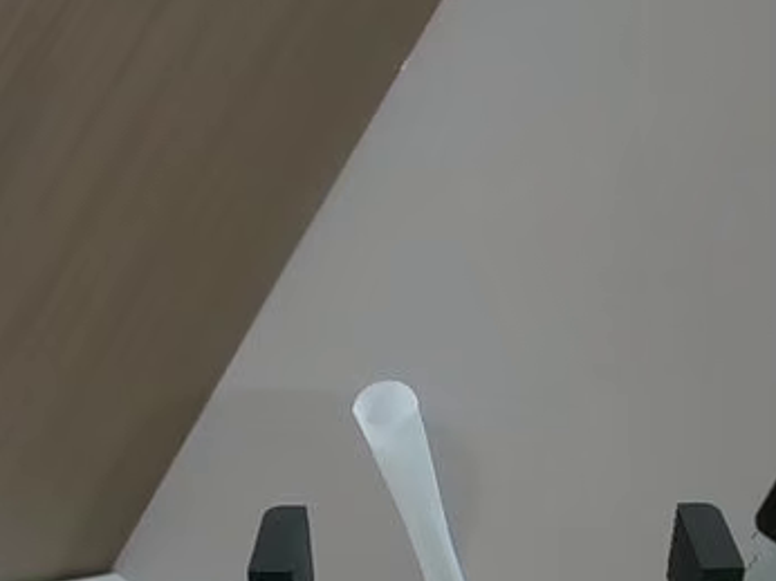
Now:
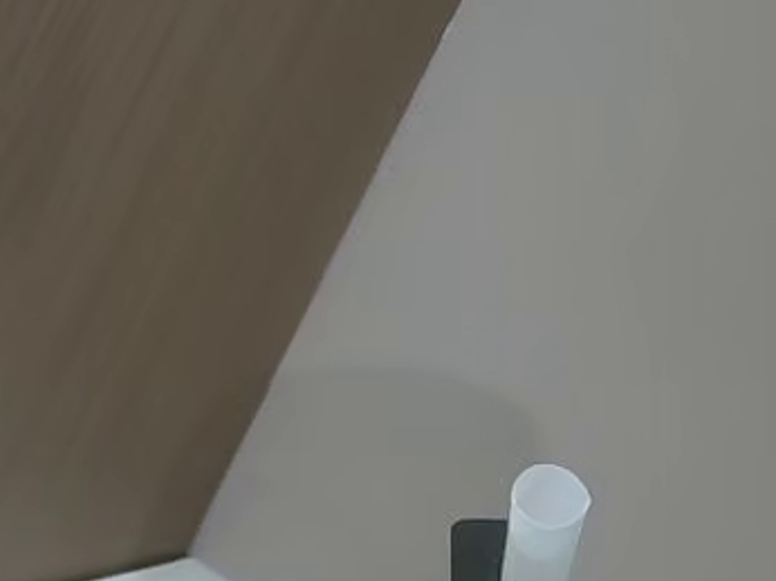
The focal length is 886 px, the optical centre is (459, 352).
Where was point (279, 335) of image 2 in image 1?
[219, 353]
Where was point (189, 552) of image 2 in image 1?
[113, 567]
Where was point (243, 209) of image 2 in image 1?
[192, 227]
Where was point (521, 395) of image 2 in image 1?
[454, 423]
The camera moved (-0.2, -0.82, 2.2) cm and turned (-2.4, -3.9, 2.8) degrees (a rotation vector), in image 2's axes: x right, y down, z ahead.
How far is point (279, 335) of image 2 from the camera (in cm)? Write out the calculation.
In image 1: (219, 353)
Lens distortion: small
With the camera's turn undone = (219, 353) rotated by (2.4, 3.9, -2.8) degrees = (282, 326)
Parallax in y = 326 - 335 = -9 px, too small to triangulate
Depth ≈ 80.1 cm
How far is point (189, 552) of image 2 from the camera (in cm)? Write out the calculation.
In image 1: (113, 567)
Lens distortion: small
With the camera's turn undone = (113, 567) rotated by (2.4, 3.9, -2.8) degrees = (193, 538)
Parallax in y = 538 - 552 = -14 px
Pixels from centre = 538 - 352 = 186 px
Depth = (focal length · move down - pixels from centre · move ahead) / parallax = (886 · (-0.82) - 186 · 2.2) / (-14) = (-726.52 - 409.2) / (-14) = -1135.72 / (-14) = 81.1 cm
